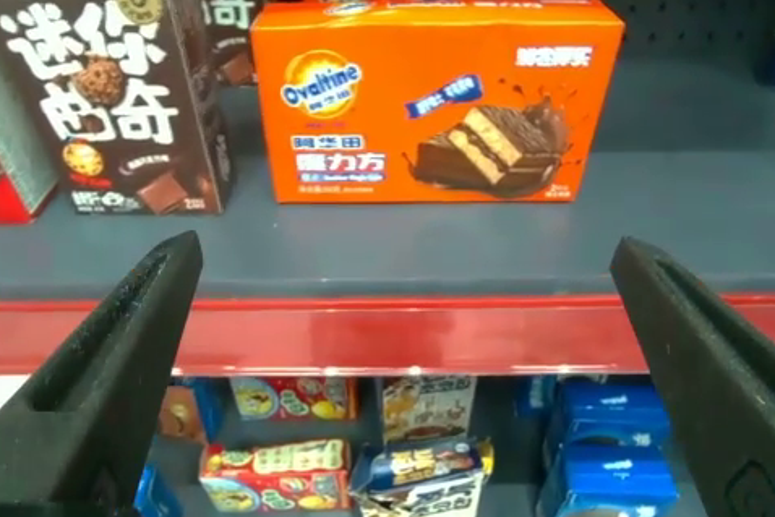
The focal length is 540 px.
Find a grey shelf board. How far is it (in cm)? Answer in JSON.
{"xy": [733, 175], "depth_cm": 33.2}
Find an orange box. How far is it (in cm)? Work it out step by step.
Pixel: (432, 98)
Edges: (262, 103), (602, 100)
Apparent size = sqrt((602 - 262)**2 + (103 - 100)**2) = 340 px
Actual size ~ 17.0 cm
Depth = focal length * actual size / apparent size = 540 * 17.0 / 340 = 27.0 cm
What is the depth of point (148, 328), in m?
0.097
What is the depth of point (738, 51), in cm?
46.4
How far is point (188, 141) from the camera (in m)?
0.277
